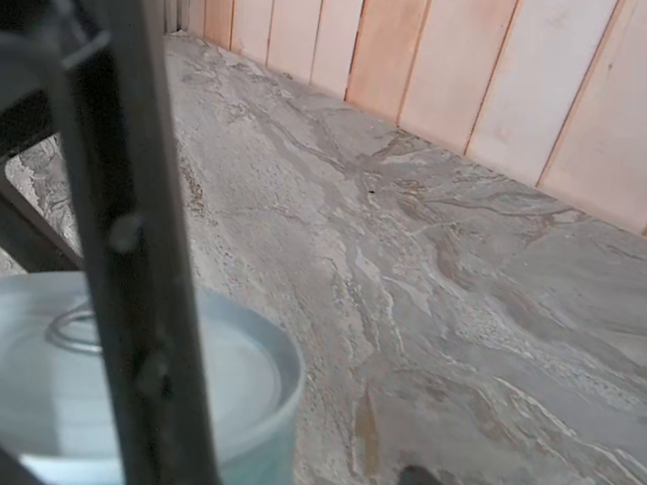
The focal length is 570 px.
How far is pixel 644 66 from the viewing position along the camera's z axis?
1.665ft

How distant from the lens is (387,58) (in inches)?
24.50

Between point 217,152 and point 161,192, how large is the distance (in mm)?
489

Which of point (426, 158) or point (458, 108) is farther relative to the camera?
point (458, 108)

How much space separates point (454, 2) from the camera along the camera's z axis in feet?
1.847

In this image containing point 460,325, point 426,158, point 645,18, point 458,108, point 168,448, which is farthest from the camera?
point 458,108

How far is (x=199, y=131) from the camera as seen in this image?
549mm

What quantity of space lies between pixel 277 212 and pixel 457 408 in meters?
0.181

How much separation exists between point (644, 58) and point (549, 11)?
0.071 meters

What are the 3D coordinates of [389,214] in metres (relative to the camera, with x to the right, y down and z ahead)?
(0.044, -0.022, 0.488)

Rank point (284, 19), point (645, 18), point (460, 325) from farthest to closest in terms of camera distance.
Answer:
point (284, 19)
point (645, 18)
point (460, 325)

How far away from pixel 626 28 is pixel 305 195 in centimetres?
25.3

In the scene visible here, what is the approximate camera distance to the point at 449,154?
1.872 feet

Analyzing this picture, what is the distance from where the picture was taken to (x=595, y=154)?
21.65 inches

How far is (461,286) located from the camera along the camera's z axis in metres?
0.439

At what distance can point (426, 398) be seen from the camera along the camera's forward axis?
36.5 centimetres

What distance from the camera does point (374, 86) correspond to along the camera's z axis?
25.30 inches

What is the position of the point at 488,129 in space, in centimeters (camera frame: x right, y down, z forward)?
(13.7, -10.0, 59.3)

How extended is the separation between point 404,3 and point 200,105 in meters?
0.216

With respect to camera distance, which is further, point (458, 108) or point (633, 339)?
point (458, 108)

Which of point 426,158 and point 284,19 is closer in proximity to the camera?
point 426,158

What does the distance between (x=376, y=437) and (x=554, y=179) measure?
1.057 feet

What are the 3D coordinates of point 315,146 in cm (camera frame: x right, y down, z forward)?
(-1.1, -8.5, 55.3)
